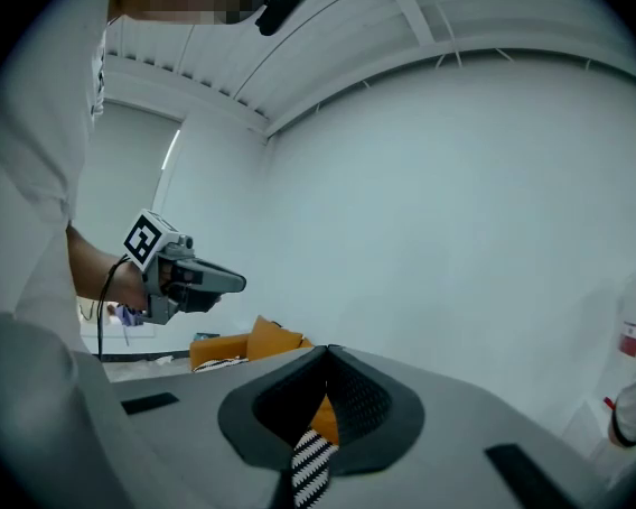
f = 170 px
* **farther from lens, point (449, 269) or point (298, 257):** point (298, 257)
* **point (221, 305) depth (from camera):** 178 centimeters
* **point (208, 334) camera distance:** 160 centimeters
